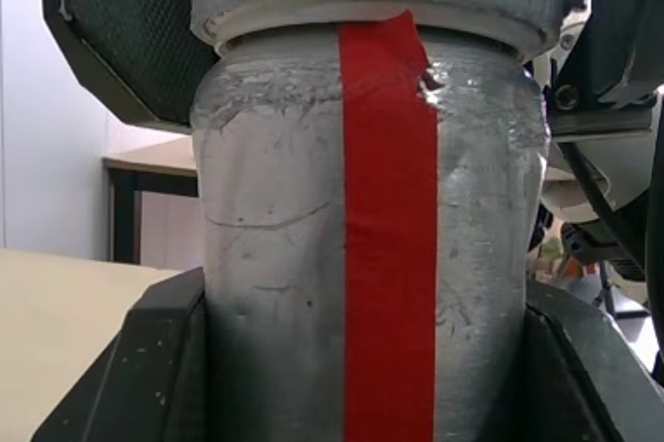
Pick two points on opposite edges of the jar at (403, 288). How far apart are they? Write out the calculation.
Actual size ~ 3.7 cm
Opposite edges: (205, 284), (524, 291)
Size in pixels = sqrt((524 - 205)**2 + (291 - 284)**2) = 319 px
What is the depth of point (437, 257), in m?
0.07
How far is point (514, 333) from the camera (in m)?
0.08
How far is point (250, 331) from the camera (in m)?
0.08
